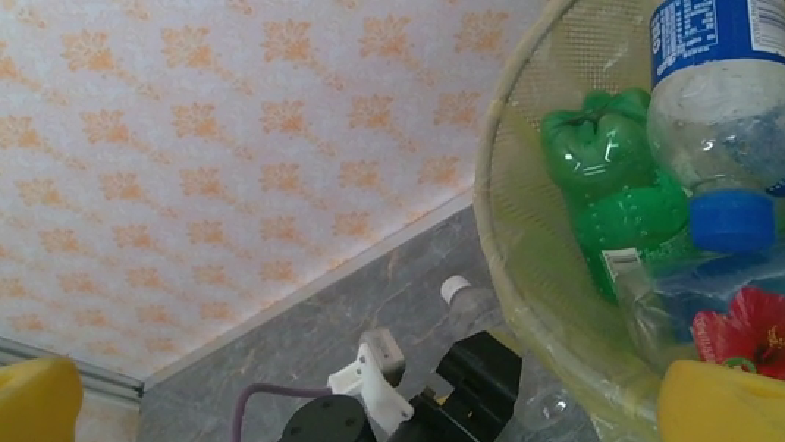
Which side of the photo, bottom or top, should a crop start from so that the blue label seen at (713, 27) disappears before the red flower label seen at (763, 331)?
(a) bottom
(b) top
(b) top
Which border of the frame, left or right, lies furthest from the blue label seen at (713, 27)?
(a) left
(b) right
(a) left
